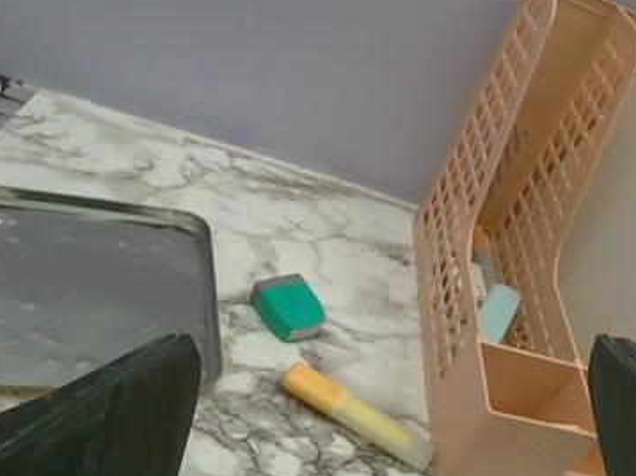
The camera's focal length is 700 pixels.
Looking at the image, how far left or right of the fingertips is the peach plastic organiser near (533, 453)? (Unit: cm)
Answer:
Measured left/right from the fingertips, the peach plastic organiser near (533, 453) sits 8.1 cm to the right.
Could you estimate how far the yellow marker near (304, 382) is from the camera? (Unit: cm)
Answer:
The camera is separated from the yellow marker near (304, 382) by 48.9 cm.
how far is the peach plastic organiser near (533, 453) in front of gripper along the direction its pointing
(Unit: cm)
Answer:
The approach depth from the fingertips to the peach plastic organiser near (533, 453) is about 12.3 cm.
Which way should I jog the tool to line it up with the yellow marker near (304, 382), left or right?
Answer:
From the hand's current position, the yellow marker near (304, 382) is to the left.
